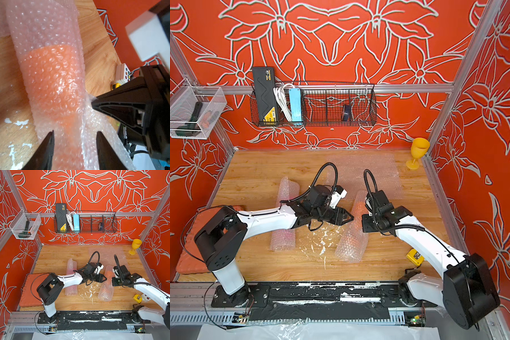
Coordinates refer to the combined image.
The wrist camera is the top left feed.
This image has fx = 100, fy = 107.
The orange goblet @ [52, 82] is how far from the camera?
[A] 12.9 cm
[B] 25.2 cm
[A] 12.9 cm
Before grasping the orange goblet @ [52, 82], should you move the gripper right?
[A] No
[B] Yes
[A] No
